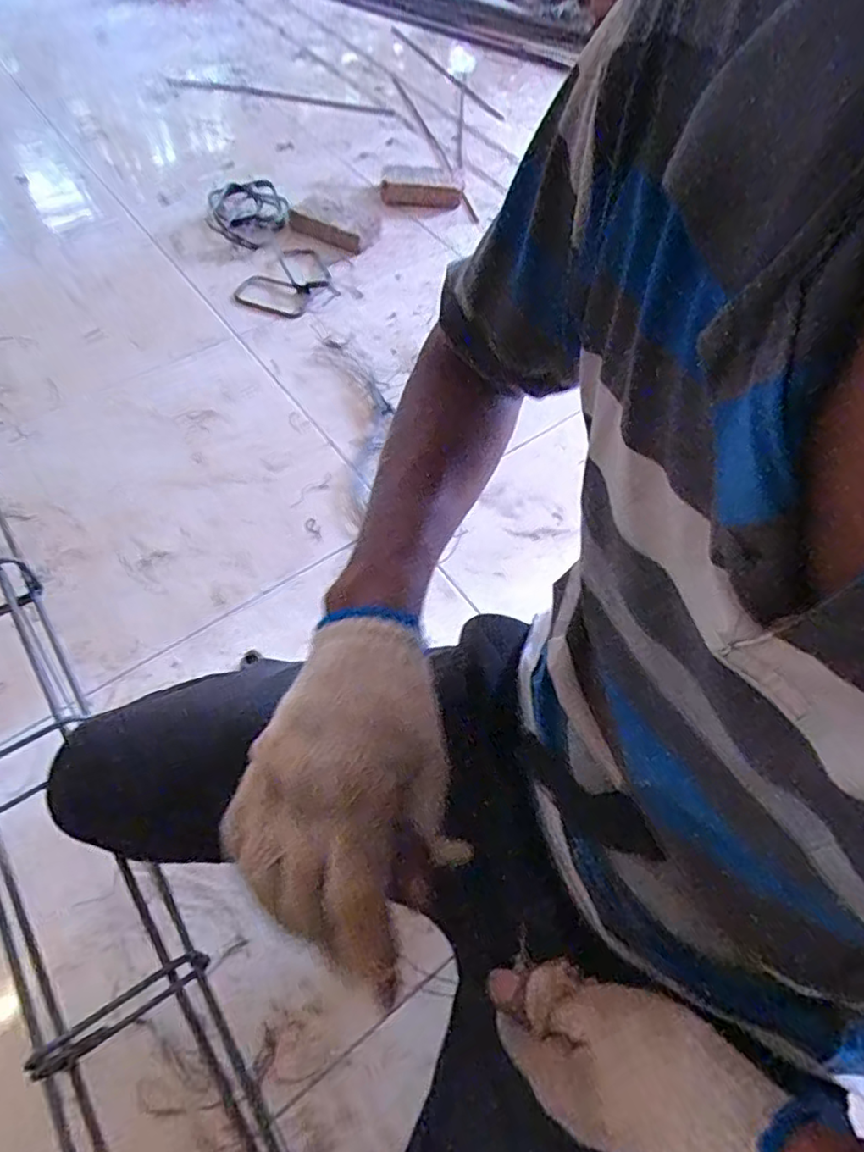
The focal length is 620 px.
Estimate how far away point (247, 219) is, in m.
1.318
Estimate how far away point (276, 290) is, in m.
1.230
